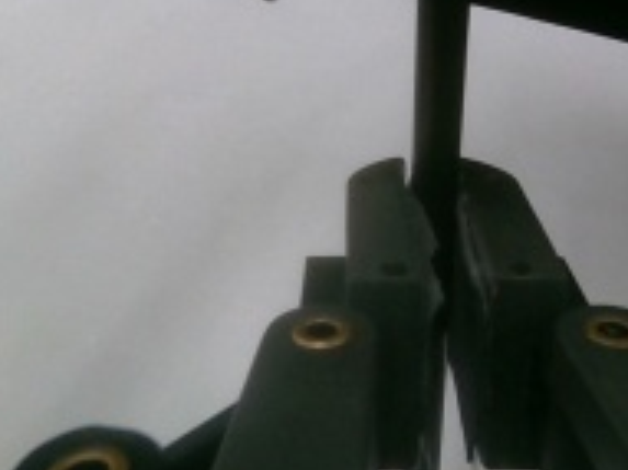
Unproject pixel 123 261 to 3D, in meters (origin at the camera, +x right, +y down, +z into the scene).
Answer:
(-0.064, 0.008, 0.247)

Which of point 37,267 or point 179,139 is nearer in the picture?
point 37,267

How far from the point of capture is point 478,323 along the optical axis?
0.080 metres

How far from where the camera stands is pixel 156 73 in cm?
34.7

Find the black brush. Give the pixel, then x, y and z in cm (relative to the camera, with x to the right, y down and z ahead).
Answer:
(442, 90), at (1.6, -1.8, 8.6)

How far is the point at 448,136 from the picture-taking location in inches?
3.48

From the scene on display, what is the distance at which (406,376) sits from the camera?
0.258ft

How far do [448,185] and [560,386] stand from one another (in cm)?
3.2

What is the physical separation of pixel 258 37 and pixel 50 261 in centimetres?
19.5

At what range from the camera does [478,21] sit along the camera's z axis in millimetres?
437

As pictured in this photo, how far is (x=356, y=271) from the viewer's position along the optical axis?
3.07 inches

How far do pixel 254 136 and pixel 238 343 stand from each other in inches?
4.63

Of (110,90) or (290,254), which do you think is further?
(110,90)

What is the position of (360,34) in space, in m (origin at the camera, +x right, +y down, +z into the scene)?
(0.027, -0.116, 0.403)

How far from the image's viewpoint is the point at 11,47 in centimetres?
35.1

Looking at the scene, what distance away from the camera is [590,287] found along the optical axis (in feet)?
0.842

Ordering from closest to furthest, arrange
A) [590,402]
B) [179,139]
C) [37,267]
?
[590,402]
[37,267]
[179,139]
